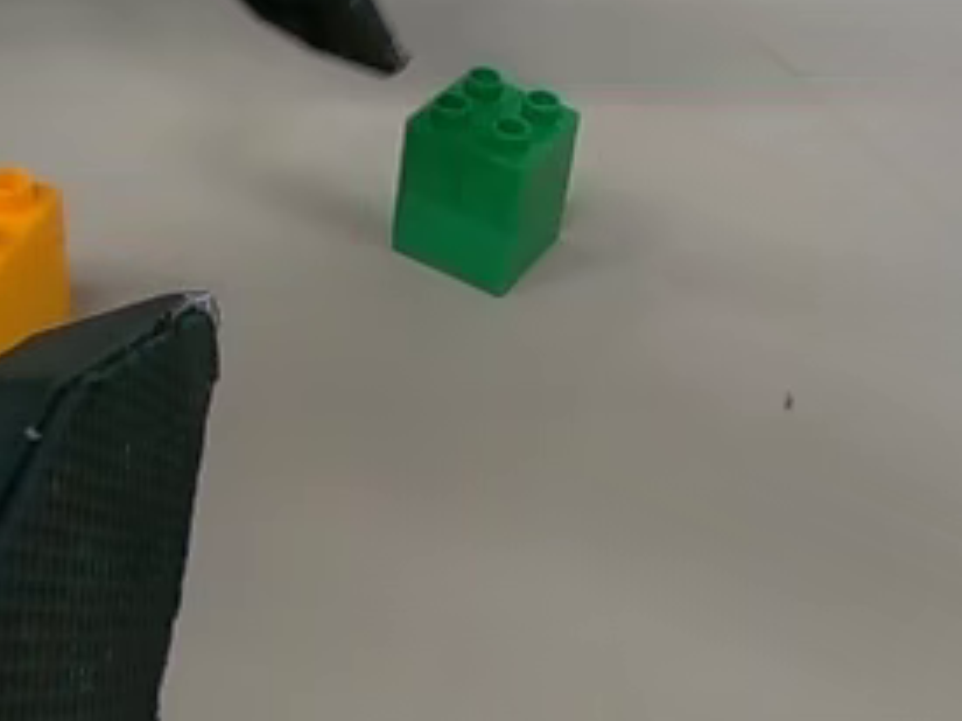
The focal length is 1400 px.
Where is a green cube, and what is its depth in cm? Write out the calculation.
Pixel: (487, 180)
Edge pixels: (465, 283), (501, 76)
Size in pixels = √((501 − 465)² + (283 − 76)²) = 210 px
True size ≈ 4.6 cm
Depth = focal length × true size ÷ size in pixels = 1400 × 4.6 ÷ 210 = 30.7 cm
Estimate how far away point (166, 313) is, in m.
0.09
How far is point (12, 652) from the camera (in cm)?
6.6
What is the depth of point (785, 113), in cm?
40.1
